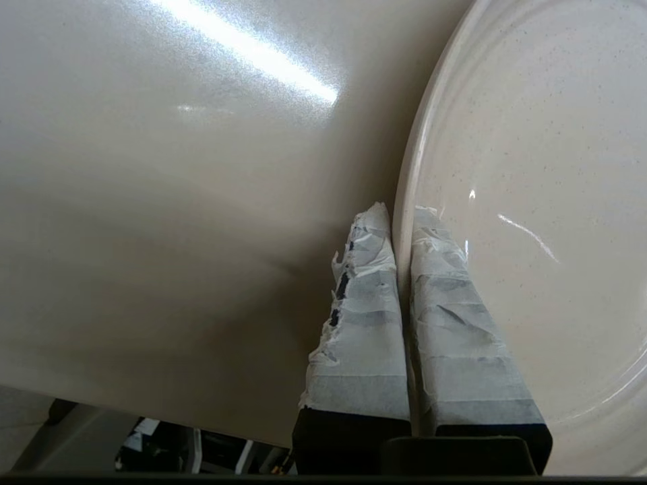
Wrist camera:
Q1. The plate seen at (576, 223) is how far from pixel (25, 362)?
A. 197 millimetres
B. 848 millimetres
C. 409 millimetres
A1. A

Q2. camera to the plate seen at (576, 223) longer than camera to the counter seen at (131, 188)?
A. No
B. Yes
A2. B

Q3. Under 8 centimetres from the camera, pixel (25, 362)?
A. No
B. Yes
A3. A

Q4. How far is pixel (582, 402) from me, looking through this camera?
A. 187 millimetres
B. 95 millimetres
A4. A

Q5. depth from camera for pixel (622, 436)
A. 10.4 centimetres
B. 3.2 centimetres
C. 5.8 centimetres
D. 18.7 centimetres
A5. D

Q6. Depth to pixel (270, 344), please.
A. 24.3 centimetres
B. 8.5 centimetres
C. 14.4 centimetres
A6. C

